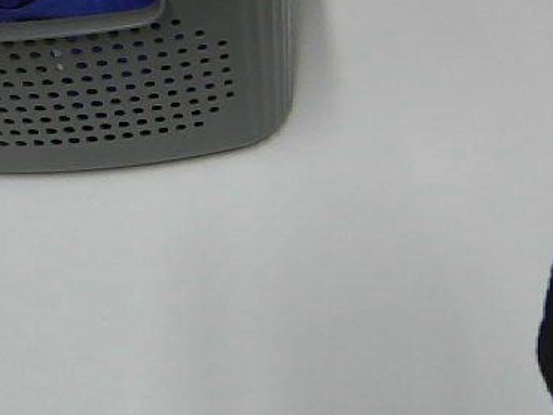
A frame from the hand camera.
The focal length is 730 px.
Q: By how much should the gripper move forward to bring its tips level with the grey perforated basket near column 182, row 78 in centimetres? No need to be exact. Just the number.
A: 27
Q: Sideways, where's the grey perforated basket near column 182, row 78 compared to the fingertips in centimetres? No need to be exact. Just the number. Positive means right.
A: -3
